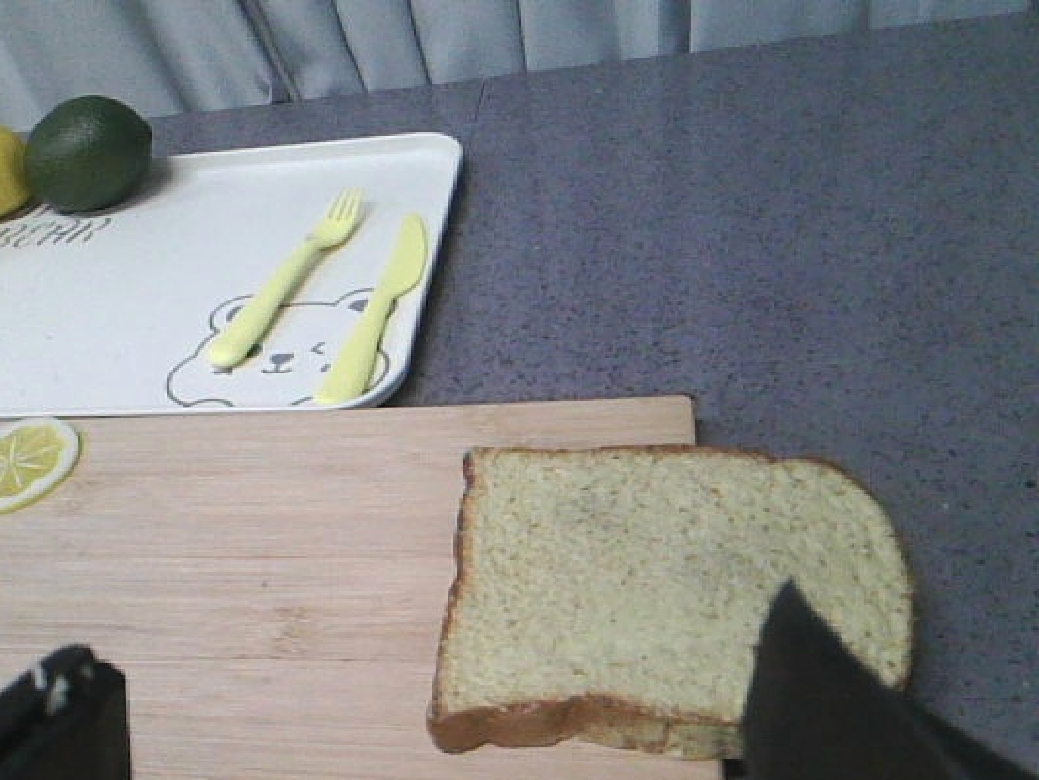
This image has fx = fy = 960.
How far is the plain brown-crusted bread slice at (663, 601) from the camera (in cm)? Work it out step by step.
Real size ≈ 13.8 cm
Edge pixels: (450, 595), (911, 609)
Size in pixels = √((911 - 450)² + (609 - 595)²) = 461 px
Depth = focal length × real size / size in pixels = 960 × 13.8 / 461 = 28.7 cm
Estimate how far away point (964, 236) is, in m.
0.45
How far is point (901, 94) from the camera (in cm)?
55.7
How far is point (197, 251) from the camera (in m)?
0.57
